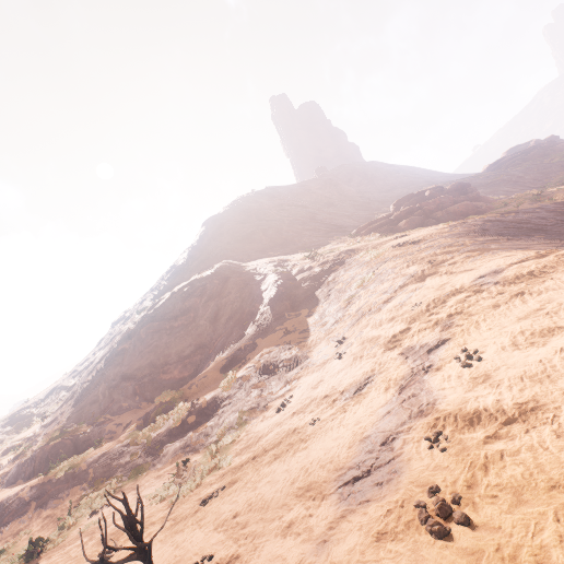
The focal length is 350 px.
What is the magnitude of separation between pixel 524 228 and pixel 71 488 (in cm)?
2508

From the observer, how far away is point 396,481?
579 centimetres

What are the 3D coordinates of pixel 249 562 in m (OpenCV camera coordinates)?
(-0.51, 4.47, 5.95)

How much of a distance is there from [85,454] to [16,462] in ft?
30.6

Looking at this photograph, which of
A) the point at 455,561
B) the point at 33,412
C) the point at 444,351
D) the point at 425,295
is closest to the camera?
the point at 455,561

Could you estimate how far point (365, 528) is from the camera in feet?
17.1

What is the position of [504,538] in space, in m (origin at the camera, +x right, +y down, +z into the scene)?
(2.40, 2.75, 3.92)

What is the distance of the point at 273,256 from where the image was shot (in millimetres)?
33679

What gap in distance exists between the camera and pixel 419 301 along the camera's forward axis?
1267cm

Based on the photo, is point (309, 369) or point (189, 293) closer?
point (309, 369)

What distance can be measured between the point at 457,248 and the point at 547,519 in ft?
43.7

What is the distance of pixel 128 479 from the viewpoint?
1540cm

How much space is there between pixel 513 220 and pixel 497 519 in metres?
19.7

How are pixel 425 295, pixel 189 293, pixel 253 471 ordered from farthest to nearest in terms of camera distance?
pixel 189 293, pixel 425 295, pixel 253 471

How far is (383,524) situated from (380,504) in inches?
15.2

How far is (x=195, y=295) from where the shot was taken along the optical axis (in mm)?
27493

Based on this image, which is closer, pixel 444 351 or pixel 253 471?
pixel 444 351

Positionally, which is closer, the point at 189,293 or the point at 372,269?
the point at 372,269

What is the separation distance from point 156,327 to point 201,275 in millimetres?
5356

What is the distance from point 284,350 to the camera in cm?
1668

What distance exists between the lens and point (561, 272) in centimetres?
944

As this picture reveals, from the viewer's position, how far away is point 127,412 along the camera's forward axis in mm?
22070

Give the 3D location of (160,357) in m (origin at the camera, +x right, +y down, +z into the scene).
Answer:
(-8.64, 5.31, 25.48)
